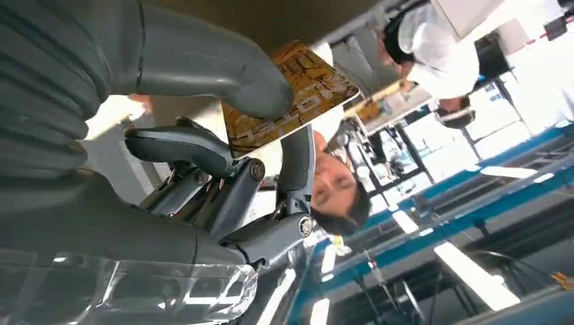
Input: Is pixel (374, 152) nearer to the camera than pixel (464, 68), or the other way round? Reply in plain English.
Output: In the comparison between pixel (464, 68) and pixel (374, 152), the closer to the camera is pixel (464, 68).
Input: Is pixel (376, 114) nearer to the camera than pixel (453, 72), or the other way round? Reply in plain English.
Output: In the comparison between pixel (453, 72) and pixel (376, 114), the closer to the camera is pixel (453, 72).
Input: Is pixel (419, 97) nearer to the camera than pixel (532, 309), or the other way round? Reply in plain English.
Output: In the comparison between pixel (532, 309) and pixel (419, 97), the closer to the camera is pixel (532, 309).
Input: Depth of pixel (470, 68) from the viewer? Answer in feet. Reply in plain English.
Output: Pixel (470, 68) appears at a camera distance of 6.0 feet.
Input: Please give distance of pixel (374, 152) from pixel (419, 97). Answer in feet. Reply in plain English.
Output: Measured point to point, pixel (374, 152) and pixel (419, 97) are 5.3 feet apart.
